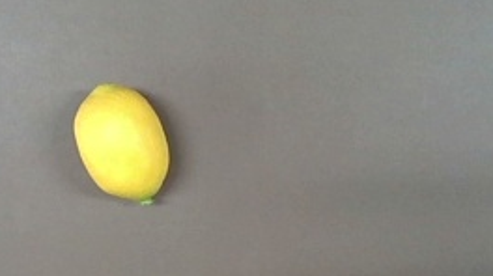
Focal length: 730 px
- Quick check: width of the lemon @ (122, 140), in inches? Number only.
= 2.8
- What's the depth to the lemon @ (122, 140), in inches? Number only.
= 19.8
